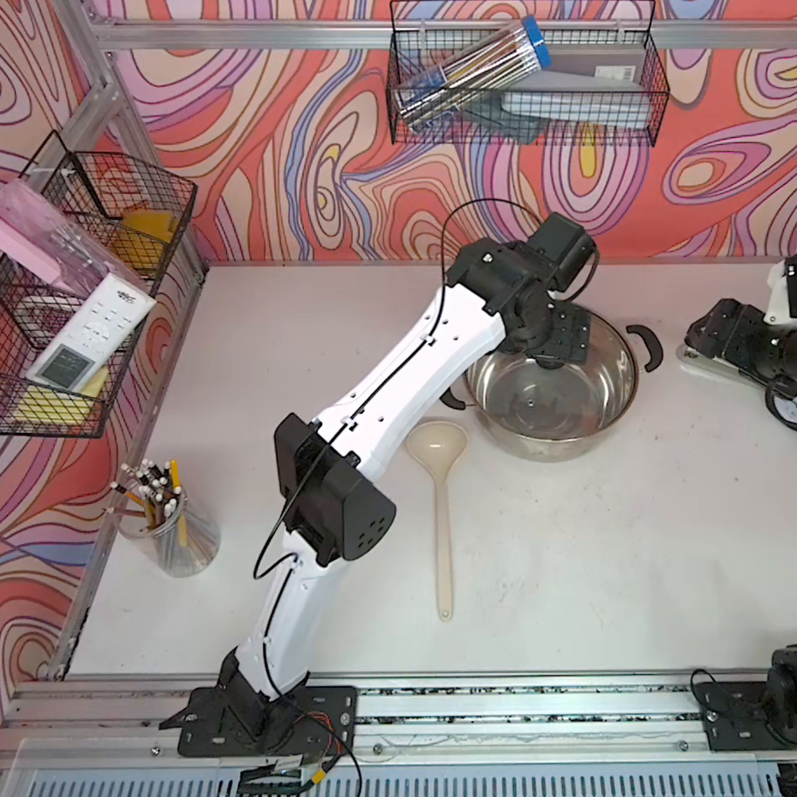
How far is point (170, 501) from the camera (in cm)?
74.9
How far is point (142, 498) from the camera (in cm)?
75.0
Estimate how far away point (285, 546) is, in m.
0.586
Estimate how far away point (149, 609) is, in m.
0.838
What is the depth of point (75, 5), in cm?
85.7
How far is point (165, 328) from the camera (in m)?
1.156
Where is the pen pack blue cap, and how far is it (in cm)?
(519, 50), 79.0 cm
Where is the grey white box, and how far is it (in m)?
(584, 86), 0.896 m
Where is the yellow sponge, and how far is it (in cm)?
(51, 403), 65.2 cm
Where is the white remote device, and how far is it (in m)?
(112, 313), 0.695 m
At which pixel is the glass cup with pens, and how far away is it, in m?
(154, 492), 0.750 m
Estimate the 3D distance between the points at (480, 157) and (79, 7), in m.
0.609
